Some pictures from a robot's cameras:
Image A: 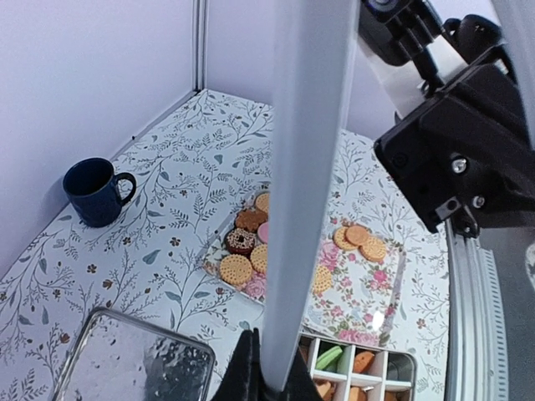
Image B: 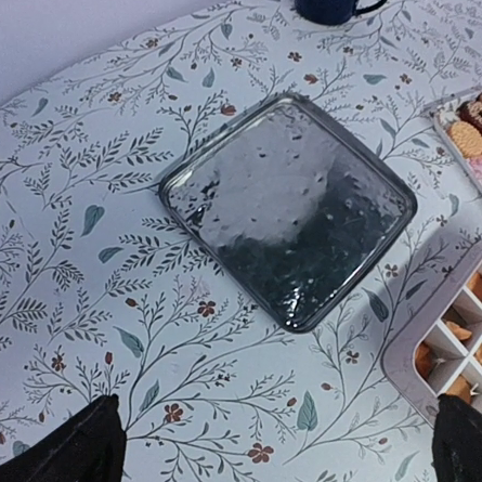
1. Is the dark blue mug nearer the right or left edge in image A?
Left.
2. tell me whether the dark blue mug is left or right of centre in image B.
Right.
